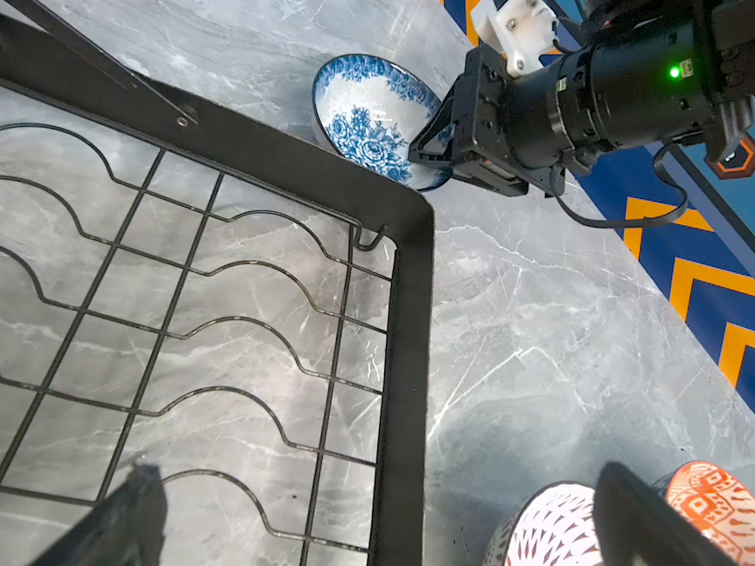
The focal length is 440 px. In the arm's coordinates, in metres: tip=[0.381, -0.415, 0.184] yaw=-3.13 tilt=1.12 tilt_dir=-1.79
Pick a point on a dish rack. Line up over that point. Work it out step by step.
Dish rack: pixel (80, 284)
Going straight down, the gripper lands at: (236, 534)
Offset right in the picture ~ -0.098 m
Offset up in the picture ~ 0.103 m
Picture right, in the arm's axes = (cos(yaw), sin(yaw)) = (cos(-3.13), sin(-3.13)) = (-1.000, -0.012)
Picture up, in the arm's axes = (-sin(yaw), cos(yaw)) = (0.012, -1.000)
Move = offset right * picture right + offset up * picture up = -0.098 * (-1.000, -0.012) + 0.103 * (0.012, -1.000) = (0.099, -0.102) m
New position = tip + move = (0.381, -0.415) + (0.099, -0.102) = (0.480, -0.517) m
Distance to move = sqrt(0.099**2 + (-0.102)**2) = 0.142 m
Lined up already (within 0.02 m)? 0.142 >= 0.02, so no
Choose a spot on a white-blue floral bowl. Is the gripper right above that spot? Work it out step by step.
White-blue floral bowl: pixel (375, 105)
Going straight down, the gripper lands at: (236, 534)
Offset right in the picture ~ 0.058 m
Offset up in the picture ~ 0.283 m
Picture right, in the arm's axes = (cos(yaw), sin(yaw)) = (cos(-3.13), sin(-3.13)) = (-1.000, -0.012)
Picture up, in the arm's axes = (-sin(yaw), cos(yaw)) = (0.012, -1.000)
Move = offset right * picture right + offset up * picture up = 0.058 * (-1.000, -0.012) + 0.283 * (0.012, -1.000) = (-0.055, -0.284) m
New position = tip + move = (0.381, -0.415) + (-0.055, -0.284) = (0.326, -0.699) m
Distance to move = sqrt((-0.055)**2 + (-0.284)**2) = 0.289 m
Lined up (within 0.02 m)? 0.289 >= 0.02, so no
